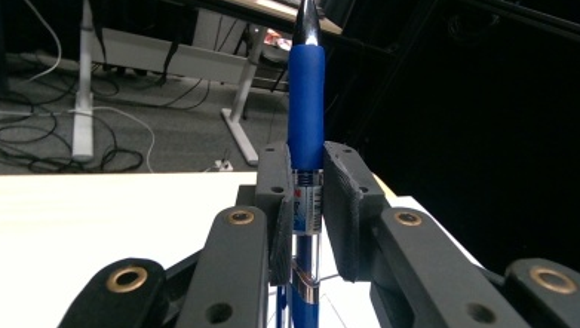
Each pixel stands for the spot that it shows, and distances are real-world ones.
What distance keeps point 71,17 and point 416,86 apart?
1.672 meters

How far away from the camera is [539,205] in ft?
2.996

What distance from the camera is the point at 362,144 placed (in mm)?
1480

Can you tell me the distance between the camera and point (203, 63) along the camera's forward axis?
1609 mm

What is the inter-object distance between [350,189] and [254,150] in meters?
1.656

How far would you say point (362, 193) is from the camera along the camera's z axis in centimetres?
8.0

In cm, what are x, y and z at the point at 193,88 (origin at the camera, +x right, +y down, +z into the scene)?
(-61.6, -48.2, 204.7)

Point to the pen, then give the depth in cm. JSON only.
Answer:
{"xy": [306, 138], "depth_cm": 11.0}

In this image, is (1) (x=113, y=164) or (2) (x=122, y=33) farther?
(2) (x=122, y=33)

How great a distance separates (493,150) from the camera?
3.350 feet

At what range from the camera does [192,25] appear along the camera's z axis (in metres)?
1.750

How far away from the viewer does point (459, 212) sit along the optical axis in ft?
3.629

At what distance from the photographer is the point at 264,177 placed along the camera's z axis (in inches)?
3.50

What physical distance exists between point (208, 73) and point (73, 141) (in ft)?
2.357

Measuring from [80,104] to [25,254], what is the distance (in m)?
1.388

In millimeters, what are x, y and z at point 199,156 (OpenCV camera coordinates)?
(-425, -34, 1505)

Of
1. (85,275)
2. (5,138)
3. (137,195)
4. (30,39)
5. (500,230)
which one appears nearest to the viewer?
(85,275)

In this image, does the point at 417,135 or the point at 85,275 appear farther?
the point at 417,135
